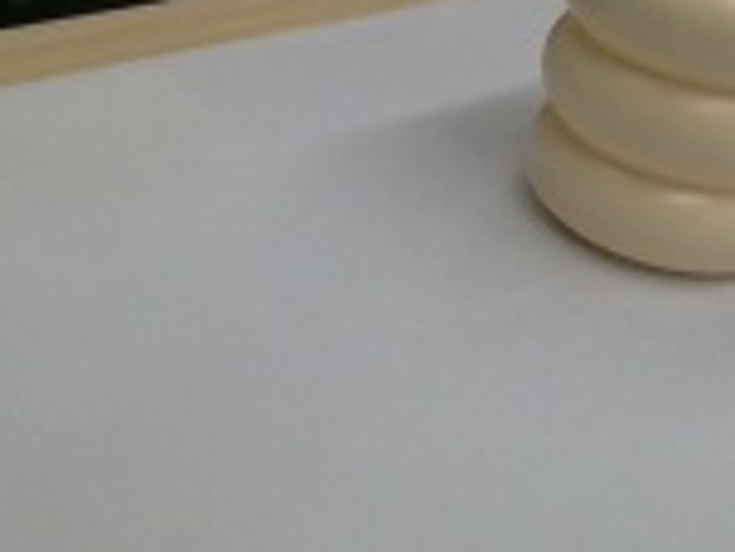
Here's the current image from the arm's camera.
Question: Looking at this photo, what's the depth of the surface at (x=152, y=476)?
Answer: 0.251 m

Question: depth of the cup seen at (x=713, y=84)
Answer: 0.297 m

Question: How far back from the lens is the surface at (x=99, y=176)?
Answer: 0.354 m

Question: Where along the depth axis is the surface at (x=602, y=322), counting from the camera?
Answer: 0.317 m

Question: distance camera the surface at (x=103, y=104)
Answer: 0.396 m

